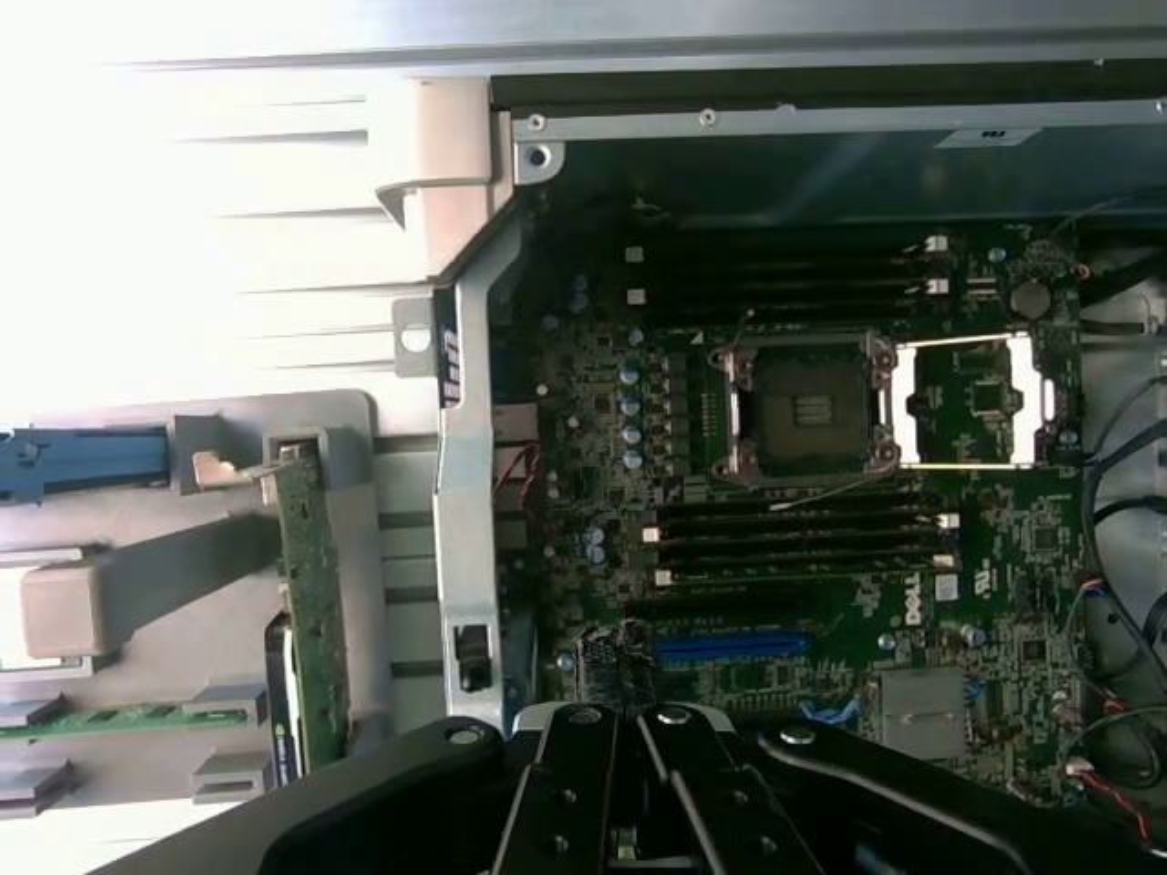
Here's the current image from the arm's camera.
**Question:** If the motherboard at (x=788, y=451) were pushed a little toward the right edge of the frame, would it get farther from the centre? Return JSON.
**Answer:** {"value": "yes"}

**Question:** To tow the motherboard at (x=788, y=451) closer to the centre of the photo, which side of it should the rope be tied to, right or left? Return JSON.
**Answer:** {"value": "left"}

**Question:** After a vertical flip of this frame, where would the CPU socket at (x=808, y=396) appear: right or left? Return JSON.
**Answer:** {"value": "right"}

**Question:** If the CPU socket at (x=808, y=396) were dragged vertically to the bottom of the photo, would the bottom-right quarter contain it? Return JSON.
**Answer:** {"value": "yes"}

